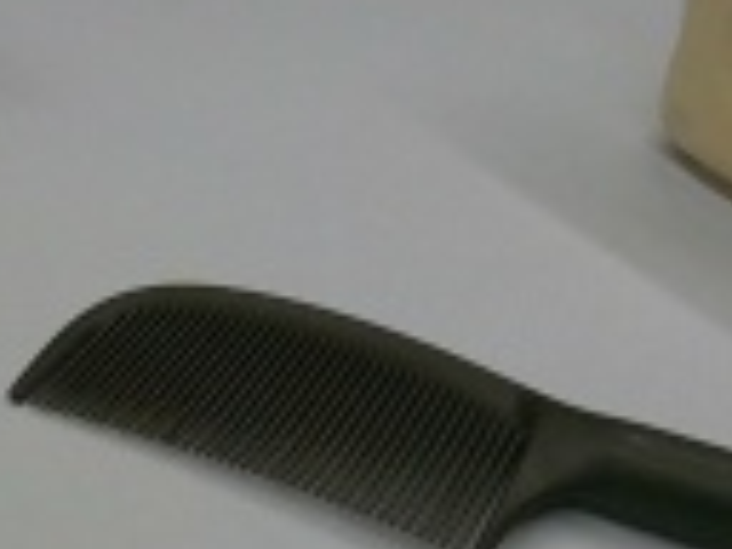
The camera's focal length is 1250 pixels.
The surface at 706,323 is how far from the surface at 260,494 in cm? 12.1
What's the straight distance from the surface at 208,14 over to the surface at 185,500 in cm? 22.8
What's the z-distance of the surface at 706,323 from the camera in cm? 29.5
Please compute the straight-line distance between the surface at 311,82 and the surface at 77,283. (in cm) 12.3
